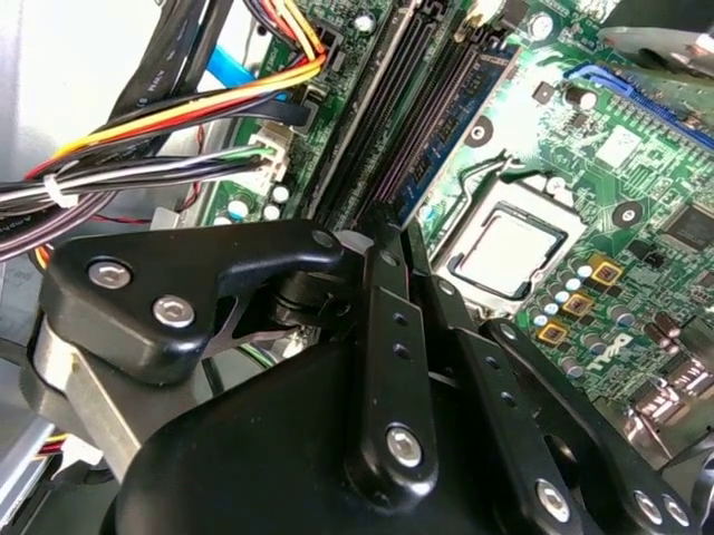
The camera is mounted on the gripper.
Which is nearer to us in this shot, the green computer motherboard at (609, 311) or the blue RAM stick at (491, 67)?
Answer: The blue RAM stick.
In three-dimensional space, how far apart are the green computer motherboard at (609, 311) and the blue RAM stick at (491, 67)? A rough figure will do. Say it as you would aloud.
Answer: One hundred thirty-six millimetres.
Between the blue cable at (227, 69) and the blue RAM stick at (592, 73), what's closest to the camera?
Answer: The blue cable.
